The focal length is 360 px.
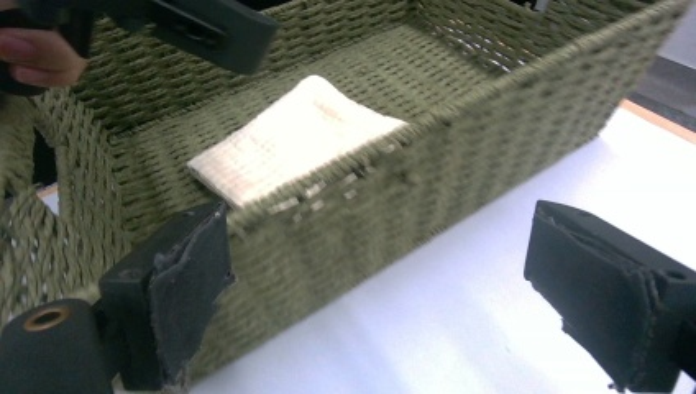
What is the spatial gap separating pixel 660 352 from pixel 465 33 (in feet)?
1.234

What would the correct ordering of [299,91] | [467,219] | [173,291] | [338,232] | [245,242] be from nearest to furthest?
1. [173,291]
2. [245,242]
3. [338,232]
4. [467,219]
5. [299,91]

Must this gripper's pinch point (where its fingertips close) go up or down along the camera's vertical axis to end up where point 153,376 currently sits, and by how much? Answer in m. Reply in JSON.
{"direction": "down", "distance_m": 0.024}

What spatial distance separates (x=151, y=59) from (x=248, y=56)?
0.215 m

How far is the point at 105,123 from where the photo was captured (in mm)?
324

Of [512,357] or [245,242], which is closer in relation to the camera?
[245,242]

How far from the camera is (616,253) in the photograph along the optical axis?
68mm

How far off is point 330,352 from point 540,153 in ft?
0.630

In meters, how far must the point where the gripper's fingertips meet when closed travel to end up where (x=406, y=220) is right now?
0.096

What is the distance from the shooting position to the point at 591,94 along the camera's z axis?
0.224m

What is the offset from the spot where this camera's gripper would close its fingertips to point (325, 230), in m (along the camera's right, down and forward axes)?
(-0.018, 0.007, 0.052)

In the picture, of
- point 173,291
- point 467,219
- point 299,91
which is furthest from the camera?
point 299,91

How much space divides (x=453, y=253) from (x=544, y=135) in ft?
0.313

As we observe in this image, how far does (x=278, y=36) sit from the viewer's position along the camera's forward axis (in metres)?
0.354

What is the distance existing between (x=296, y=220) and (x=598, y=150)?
27.0cm

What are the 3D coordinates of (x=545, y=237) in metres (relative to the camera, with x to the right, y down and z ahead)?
(0.048, 0.009, 0.085)

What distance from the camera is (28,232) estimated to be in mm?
155

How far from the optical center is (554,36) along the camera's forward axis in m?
0.290

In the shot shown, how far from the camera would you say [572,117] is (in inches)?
9.12

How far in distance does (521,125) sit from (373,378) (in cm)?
16.4

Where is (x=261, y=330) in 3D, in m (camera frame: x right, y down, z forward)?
(-0.048, 0.075, 0.200)

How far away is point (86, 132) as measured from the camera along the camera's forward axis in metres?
0.282

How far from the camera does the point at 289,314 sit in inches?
8.06

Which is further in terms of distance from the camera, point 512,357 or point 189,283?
point 512,357

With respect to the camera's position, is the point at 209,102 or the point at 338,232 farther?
the point at 209,102

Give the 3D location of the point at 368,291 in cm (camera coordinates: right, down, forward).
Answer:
(1.4, 6.0, 22.9)

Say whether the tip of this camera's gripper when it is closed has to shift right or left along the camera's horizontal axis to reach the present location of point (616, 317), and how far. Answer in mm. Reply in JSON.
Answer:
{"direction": "right", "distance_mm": 42}
